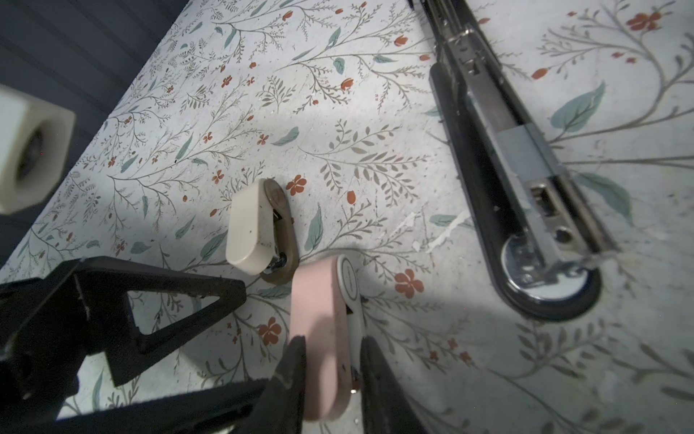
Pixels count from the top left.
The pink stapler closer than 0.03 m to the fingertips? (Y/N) Y
